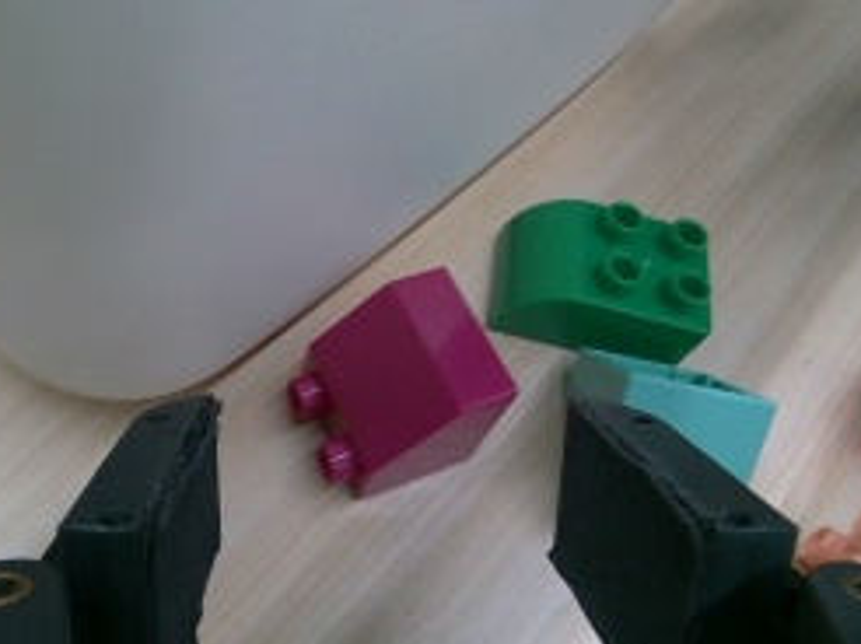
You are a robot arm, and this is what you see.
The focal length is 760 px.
- If the gripper is at the image centre, which way, left or right, must it move in the image to get away from the small green brick at (600, 267)?
= left
- If the magenta brick at (407, 390) were pushed straight away from the small green brick at (600, 267), which way would it move from the camera's view, left or right?
= left
